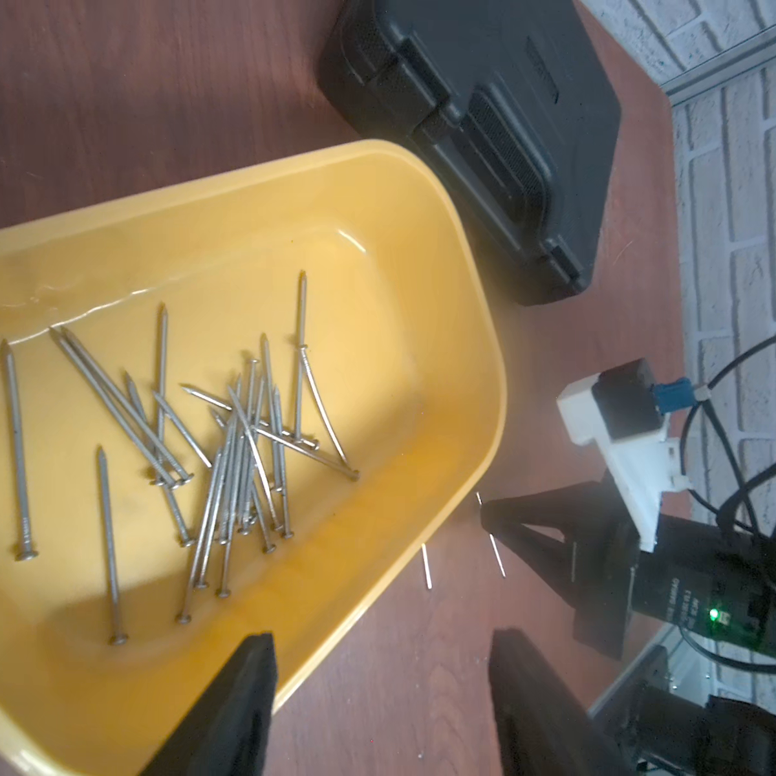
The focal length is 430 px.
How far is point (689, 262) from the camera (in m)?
0.69
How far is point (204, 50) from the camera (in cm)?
21.2
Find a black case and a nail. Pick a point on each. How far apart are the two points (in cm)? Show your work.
Black case: at (476, 82), depth ≈ 24.3 cm
Nail: at (28, 551), depth ≈ 16.1 cm
Gap across the image ≈ 28.6 cm
Depth gap = 24.3 − 16.1 = 8.2 cm
Straight-line distance = √(gap across the image² + depth gap²) = √(28.6² + 8.2²) = 29.8 cm
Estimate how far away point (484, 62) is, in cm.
24.7
